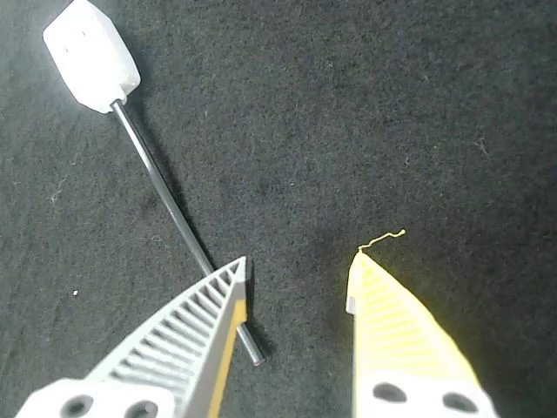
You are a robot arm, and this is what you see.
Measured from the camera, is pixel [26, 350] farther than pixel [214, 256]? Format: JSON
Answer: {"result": true}
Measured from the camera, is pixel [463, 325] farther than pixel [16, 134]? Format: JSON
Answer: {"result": false}
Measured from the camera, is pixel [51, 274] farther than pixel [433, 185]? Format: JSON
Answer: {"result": true}
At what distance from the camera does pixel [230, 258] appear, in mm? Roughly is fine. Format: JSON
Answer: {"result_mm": 161}
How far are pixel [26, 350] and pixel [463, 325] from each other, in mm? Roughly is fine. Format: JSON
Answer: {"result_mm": 193}
